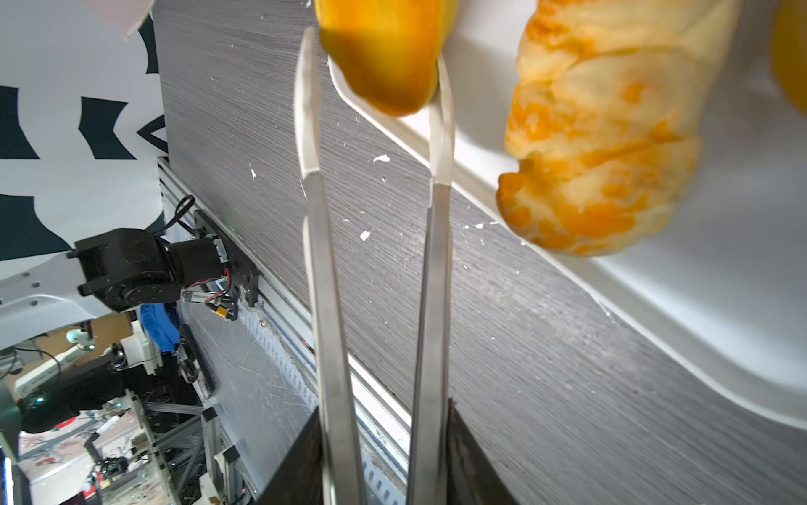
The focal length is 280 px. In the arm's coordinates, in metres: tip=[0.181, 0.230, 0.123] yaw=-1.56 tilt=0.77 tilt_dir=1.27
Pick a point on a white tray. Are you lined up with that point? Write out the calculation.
White tray: pixel (707, 286)
Where the gripper would land if lowered vertically: (503, 307)
Offset right in the image ≈ 0.078 m
Offset up in the image ≈ 0.032 m
Image right, in the arm's axes = (cos(yaw), sin(yaw)) = (cos(-1.56), sin(-1.56)) = (0.011, -1.000)
Image up, in the arm's axes = (-sin(yaw), cos(yaw)) = (1.000, 0.011)
Move = offset right · image right + offset up · image up = 0.078 · (0.011, -1.000) + 0.032 · (1.000, 0.011) = (0.033, -0.078) m
New position = tip + move = (0.181, 0.230) + (0.033, -0.078) = (0.214, 0.152) m
Length of the move = √(0.033² + (-0.078)²) = 0.085 m
Lined up (within 0.02 m)? 0.085 ≥ 0.02, so no
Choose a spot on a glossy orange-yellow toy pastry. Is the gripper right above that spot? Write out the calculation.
Glossy orange-yellow toy pastry: pixel (620, 64)
Where the gripper would land if lowered vertically: (503, 307)
Offset right in the image ≈ 0.042 m
Offset up in the image ≈ 0.104 m
Image right, in the arm's axes = (cos(yaw), sin(yaw)) = (cos(-1.56), sin(-1.56)) = (0.011, -1.000)
Image up, in the arm's axes = (-sin(yaw), cos(yaw)) = (1.000, 0.011)
Move = offset right · image right + offset up · image up = 0.042 · (0.011, -1.000) + 0.104 · (1.000, 0.011) = (0.104, -0.041) m
New position = tip + move = (0.181, 0.230) + (0.104, -0.041) = (0.285, 0.189) m
Length of the move = √(0.104² + (-0.041)²) = 0.112 m
Lined up (within 0.02 m)? 0.112 ≥ 0.02, so no
